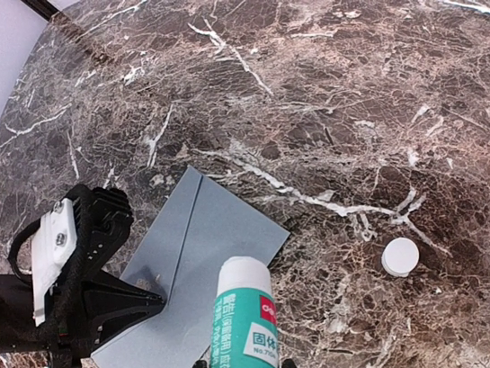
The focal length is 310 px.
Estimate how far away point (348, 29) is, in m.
0.248
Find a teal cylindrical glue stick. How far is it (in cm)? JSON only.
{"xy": [243, 334], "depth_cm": 9.1}
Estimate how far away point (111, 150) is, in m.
0.317
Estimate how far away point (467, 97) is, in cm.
19.8
